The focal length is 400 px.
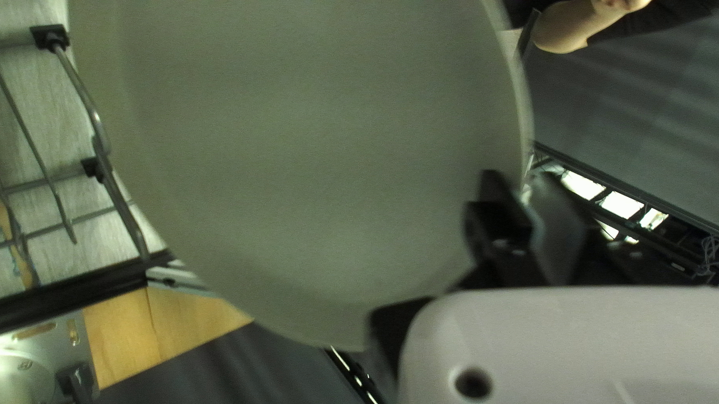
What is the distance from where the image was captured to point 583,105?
2.052 metres

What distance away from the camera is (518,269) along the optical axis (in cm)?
10.7

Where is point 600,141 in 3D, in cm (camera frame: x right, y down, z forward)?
(125.3, -30.9, 207.1)

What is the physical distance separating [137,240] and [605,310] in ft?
1.109

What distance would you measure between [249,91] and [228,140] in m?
0.028

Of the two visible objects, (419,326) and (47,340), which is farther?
(47,340)

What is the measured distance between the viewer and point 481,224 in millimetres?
134

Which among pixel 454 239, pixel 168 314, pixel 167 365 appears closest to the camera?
pixel 454 239

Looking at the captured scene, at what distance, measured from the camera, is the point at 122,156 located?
0.208 meters

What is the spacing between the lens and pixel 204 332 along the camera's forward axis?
449 millimetres

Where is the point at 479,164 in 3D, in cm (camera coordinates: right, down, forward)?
(4.9, -1.5, 16.2)

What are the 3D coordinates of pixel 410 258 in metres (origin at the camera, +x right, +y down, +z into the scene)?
(0.025, 0.026, 0.185)

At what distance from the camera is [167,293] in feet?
1.283

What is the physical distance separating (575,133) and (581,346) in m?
2.387

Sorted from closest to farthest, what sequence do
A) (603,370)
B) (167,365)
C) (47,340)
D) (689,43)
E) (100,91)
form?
(603,370)
(100,91)
(47,340)
(167,365)
(689,43)

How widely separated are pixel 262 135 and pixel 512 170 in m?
0.118

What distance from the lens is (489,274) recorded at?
0.111m

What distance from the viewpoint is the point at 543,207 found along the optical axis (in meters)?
0.141

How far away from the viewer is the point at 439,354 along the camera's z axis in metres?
0.071

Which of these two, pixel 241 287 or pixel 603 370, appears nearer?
pixel 603 370

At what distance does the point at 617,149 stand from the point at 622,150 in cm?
2.3

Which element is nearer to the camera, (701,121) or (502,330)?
(502,330)

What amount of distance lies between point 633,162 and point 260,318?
7.607 ft
